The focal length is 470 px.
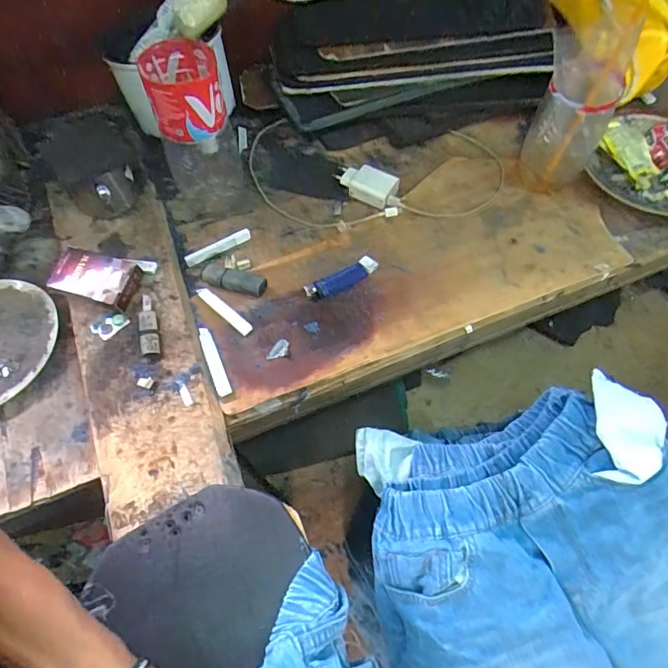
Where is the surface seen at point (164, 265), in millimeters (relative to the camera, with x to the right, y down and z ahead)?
(-211, -86, 583)

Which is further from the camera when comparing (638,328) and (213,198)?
(638,328)

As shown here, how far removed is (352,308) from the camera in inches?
22.48

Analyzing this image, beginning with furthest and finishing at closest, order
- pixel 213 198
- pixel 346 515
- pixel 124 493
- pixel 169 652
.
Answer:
pixel 346 515 > pixel 213 198 > pixel 124 493 > pixel 169 652

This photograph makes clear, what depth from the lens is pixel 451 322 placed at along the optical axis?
1.830 feet

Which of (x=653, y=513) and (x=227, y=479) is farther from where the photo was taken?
(x=653, y=513)

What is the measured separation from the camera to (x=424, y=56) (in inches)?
27.31

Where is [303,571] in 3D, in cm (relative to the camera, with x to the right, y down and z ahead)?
(-2.6, 20.1, 39.7)

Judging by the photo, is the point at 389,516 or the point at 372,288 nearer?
the point at 389,516

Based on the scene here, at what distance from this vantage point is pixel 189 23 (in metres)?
0.623

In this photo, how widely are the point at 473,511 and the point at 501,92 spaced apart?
2.032 ft

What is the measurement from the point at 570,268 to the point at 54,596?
0.610m

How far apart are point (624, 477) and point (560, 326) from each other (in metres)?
1.067

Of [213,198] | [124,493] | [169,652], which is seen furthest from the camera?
[213,198]

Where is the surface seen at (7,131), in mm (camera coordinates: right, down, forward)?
(-459, -284, 659)

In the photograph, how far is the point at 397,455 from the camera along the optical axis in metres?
0.570

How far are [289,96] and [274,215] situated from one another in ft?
0.587

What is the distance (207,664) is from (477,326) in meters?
0.434

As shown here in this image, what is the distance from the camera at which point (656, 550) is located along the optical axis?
0.513 m

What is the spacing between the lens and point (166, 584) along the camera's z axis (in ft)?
1.338

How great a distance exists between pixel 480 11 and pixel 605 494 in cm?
75.6

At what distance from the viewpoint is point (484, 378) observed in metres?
1.333

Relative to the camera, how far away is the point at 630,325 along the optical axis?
1445mm
